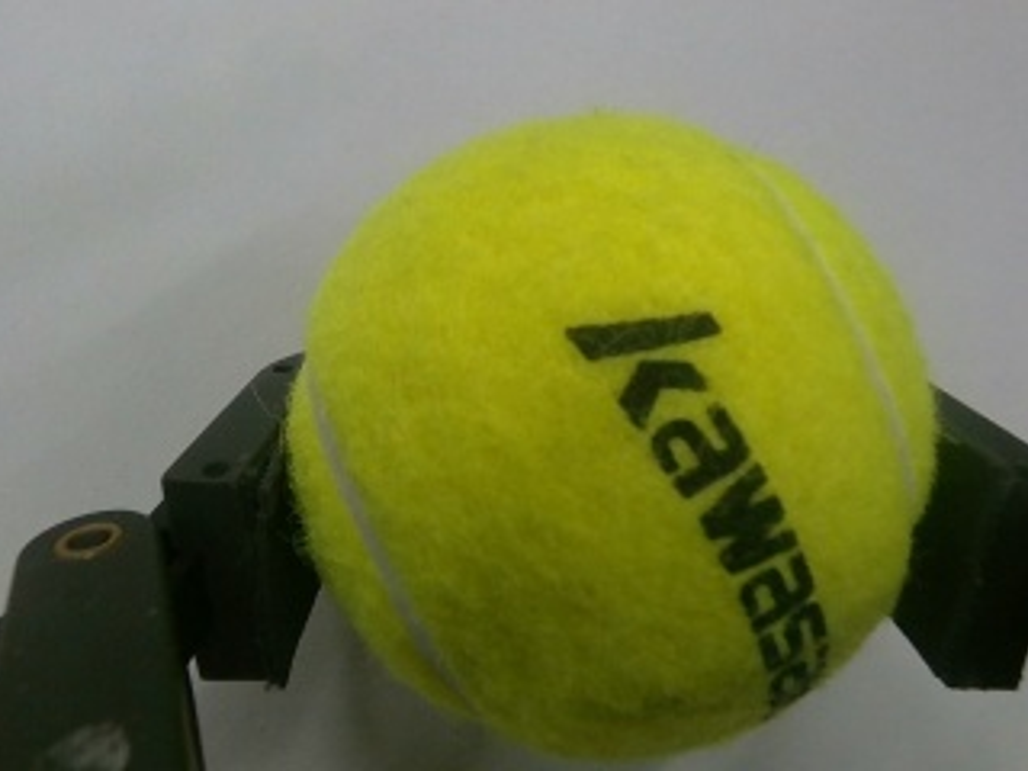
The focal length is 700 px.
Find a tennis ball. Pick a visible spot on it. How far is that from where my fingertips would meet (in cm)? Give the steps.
Where the fingertips would meet: pixel (566, 398), depth ≈ 11.2 cm
Tennis ball: pixel (611, 428), depth ≈ 4.1 cm
Ahead = object depth - fingertip depth = 4.1 - 11.2 = -7.1 cm
Right of the fingertips ≈ -0.4 cm
Down from the fingertips ≈ 0.1 cm
Total distance = √(ahead² + right² + down²) = √((-7.1)² + (-0.4)² + 0.1²) = 7.1 cm
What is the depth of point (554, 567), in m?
0.043
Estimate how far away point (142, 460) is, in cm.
11.0
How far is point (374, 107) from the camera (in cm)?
14.2
